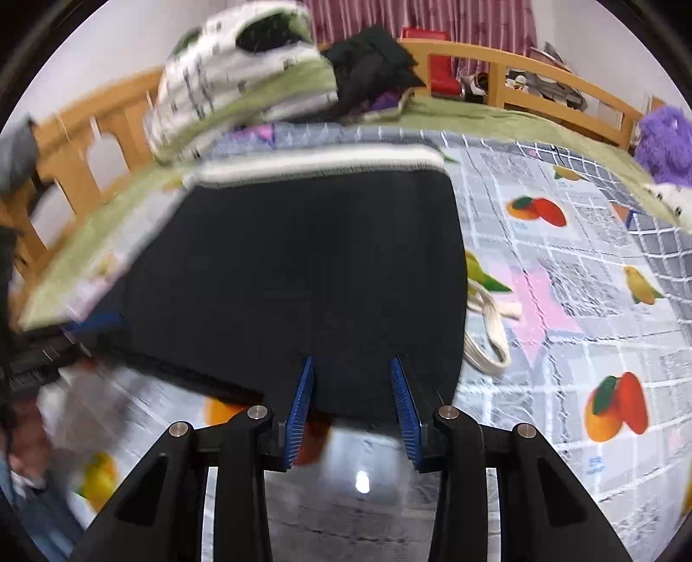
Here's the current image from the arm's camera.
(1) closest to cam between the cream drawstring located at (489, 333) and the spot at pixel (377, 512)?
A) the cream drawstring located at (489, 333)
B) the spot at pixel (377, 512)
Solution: B)
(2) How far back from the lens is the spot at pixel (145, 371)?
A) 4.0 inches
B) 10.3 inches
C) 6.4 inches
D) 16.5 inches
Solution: C)
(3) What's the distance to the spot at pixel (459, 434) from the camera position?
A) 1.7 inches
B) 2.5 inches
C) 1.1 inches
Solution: B)
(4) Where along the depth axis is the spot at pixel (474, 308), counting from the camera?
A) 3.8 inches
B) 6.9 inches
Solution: B)
